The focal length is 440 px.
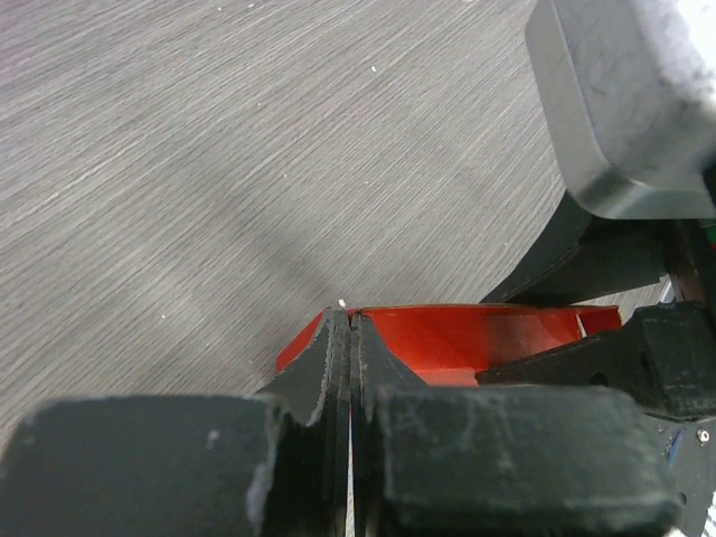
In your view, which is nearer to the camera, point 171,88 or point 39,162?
point 39,162

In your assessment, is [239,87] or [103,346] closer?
[103,346]

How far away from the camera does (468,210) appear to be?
310 millimetres

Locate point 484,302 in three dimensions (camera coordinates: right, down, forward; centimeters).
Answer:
(5.6, 1.4, 19.5)

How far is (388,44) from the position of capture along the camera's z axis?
0.32m

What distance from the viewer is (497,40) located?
372mm

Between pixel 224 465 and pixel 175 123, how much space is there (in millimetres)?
256

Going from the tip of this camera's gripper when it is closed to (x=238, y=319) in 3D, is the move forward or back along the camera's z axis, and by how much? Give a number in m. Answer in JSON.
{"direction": "forward", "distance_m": 0.083}

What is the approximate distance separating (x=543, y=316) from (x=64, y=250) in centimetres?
22.5

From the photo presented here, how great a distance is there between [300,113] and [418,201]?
0.315 ft

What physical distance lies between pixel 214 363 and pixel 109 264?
71 millimetres

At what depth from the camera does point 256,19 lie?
0.942ft

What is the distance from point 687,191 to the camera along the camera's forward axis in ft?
0.18

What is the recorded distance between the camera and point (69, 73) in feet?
0.77

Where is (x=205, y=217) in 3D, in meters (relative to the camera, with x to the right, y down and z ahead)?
(-0.084, -0.029, 0.240)

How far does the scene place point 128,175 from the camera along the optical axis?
231mm

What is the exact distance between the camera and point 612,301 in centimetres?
32.3

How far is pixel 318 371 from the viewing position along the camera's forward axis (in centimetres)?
9.3

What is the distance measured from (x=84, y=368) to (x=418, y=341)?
154 millimetres

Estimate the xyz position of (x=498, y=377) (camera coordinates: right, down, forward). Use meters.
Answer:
(0.055, 0.042, 0.174)

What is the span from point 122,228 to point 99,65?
97 millimetres

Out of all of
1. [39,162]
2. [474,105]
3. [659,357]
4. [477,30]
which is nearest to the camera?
[659,357]

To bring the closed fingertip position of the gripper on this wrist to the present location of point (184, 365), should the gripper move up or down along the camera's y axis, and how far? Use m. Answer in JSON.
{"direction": "down", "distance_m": 0.029}

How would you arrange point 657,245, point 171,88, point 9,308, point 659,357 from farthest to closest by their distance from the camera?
point 171,88
point 9,308
point 657,245
point 659,357

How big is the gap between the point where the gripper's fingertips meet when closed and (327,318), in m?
0.01

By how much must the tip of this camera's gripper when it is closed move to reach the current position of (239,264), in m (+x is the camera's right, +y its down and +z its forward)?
(-0.062, -0.022, 0.091)

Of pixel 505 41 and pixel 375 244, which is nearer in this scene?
pixel 375 244
